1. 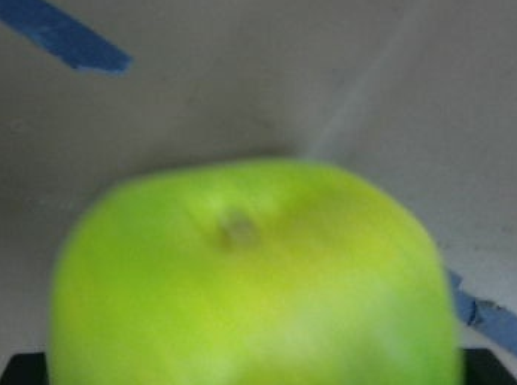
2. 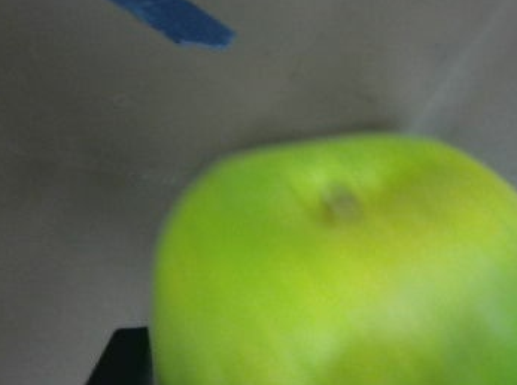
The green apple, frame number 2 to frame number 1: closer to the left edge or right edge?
left edge
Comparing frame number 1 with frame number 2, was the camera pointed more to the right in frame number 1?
yes
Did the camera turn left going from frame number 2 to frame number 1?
no
